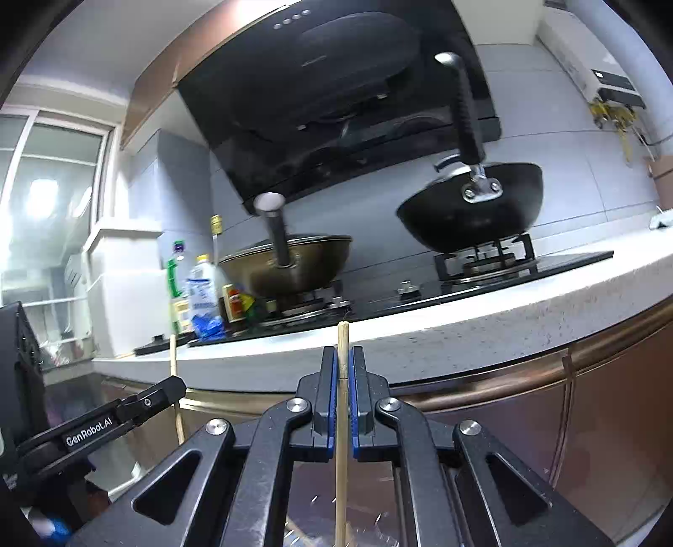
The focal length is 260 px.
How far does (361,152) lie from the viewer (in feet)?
2.255

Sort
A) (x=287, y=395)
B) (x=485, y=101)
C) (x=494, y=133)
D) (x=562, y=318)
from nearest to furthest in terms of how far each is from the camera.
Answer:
(x=562, y=318) → (x=287, y=395) → (x=485, y=101) → (x=494, y=133)

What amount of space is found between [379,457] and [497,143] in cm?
88.2

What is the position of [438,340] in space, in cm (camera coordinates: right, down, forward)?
(7.3, 4.1, 18.5)

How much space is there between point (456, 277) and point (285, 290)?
35.1cm

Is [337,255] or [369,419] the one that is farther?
[337,255]

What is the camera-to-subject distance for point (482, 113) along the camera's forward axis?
543 millimetres

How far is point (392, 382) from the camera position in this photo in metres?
0.200

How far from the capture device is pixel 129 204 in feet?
2.542

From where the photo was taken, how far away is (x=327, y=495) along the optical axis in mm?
242

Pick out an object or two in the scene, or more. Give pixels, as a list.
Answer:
- window [51,198]
- stove [484,269]

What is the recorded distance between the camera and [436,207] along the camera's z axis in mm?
377

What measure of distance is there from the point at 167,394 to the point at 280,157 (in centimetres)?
74.1

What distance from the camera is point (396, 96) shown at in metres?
0.558

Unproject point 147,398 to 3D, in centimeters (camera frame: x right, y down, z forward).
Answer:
(-13.1, 7.5, 12.6)

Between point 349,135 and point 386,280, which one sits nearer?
point 349,135

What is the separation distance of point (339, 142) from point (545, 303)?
69.2 centimetres

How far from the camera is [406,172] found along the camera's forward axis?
72.7cm
